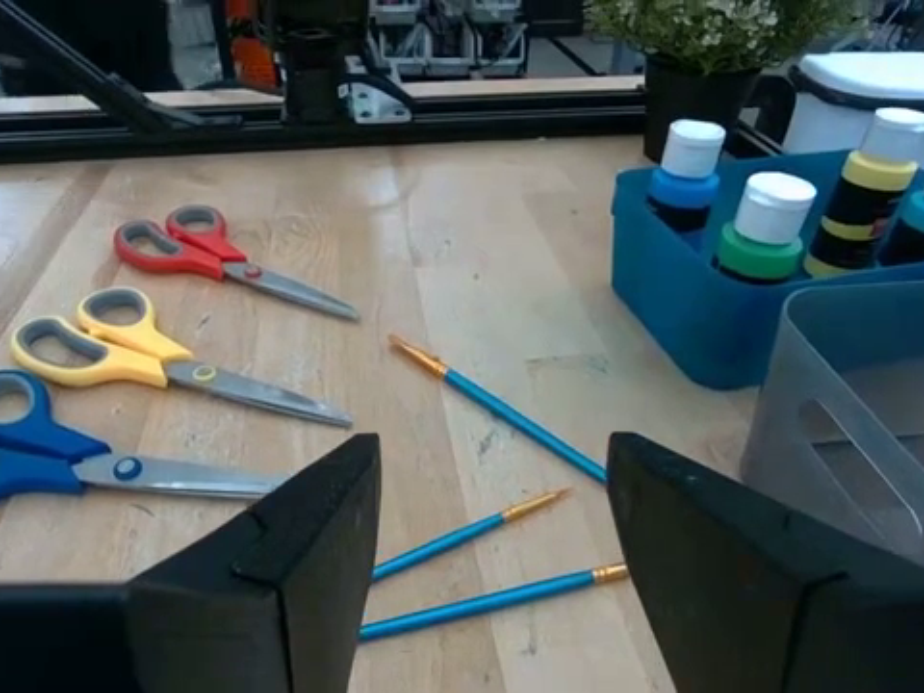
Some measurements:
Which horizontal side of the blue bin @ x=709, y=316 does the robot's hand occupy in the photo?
left
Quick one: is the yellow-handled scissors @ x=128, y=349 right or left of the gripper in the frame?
left
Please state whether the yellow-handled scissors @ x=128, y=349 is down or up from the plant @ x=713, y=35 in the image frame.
down
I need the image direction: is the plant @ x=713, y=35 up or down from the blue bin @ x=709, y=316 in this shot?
up
